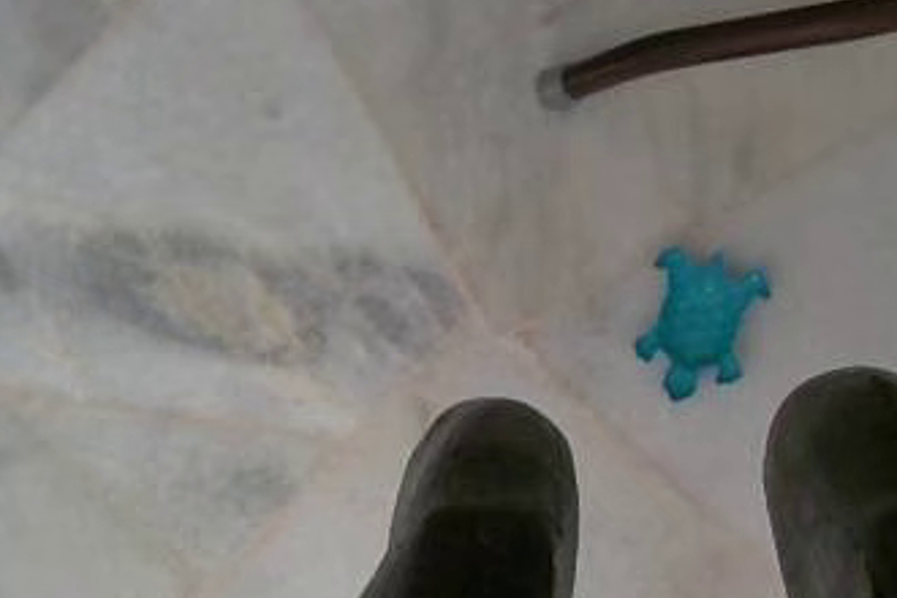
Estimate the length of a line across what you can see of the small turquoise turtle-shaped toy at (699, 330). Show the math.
Actual size ≈ 8.7 cm
Opposite edges: (681, 400), (719, 253)
Apparent size = √((719 - 681)² + (400 - 253)²) = 152 px
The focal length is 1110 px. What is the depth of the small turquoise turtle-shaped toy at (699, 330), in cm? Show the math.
Distance from the camera = focal length · actual size / apparent size = 1110 · 8.7 / 152 = 63.5 cm
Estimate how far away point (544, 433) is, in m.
0.10
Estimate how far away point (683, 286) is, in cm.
63.4
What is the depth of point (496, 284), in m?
0.65
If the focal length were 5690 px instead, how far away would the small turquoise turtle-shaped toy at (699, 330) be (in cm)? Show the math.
Distance from the camera = focal length · actual size / apparent size = 5690 · 8.7 / 152 = 325.7 cm
